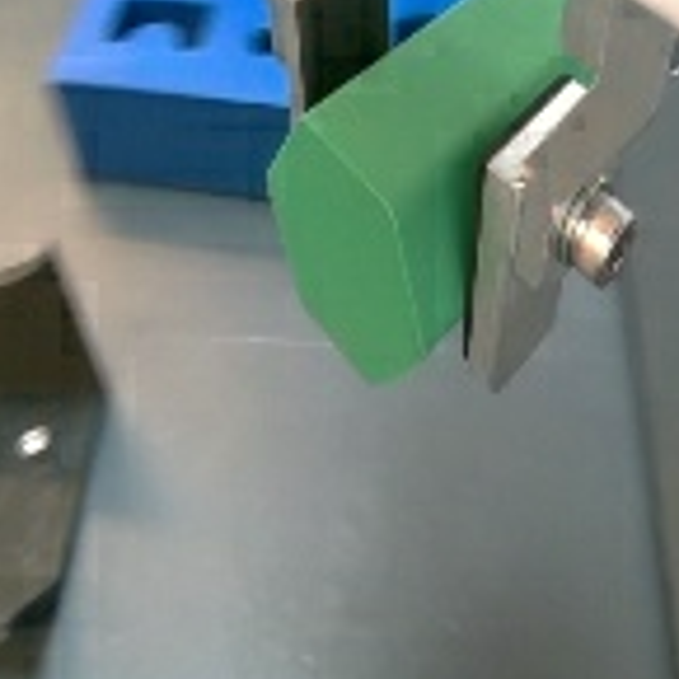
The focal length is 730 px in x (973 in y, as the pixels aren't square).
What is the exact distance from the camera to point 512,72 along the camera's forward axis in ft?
0.414

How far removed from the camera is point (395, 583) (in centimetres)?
29.8

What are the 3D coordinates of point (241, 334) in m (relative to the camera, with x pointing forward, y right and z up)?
(0.362, -0.047, 0.001)

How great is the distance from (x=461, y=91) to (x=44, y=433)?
265mm

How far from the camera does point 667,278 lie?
1.105ft

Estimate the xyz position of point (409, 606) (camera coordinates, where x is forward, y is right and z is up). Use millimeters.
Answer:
(293, 29, -82)

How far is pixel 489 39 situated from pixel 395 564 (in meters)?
0.203

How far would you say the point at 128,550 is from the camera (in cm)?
31.1

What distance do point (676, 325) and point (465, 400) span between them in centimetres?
9.9

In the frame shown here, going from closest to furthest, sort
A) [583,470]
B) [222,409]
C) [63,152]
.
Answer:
[583,470], [222,409], [63,152]

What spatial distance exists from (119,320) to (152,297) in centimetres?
1.8

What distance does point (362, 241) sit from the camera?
120mm

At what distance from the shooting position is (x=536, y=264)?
0.368 ft

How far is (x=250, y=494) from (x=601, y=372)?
0.170 metres

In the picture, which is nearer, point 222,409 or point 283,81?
point 222,409

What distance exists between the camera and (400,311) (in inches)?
4.80

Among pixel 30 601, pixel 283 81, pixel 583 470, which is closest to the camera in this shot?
pixel 30 601

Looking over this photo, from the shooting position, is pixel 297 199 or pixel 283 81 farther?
pixel 283 81

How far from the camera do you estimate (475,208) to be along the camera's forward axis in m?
0.122

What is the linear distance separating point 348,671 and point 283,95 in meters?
0.208

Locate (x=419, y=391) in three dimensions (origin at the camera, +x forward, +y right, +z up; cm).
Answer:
(34.1, 3.8, -1.8)

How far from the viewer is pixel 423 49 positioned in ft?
0.426

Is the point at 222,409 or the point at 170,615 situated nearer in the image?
the point at 170,615
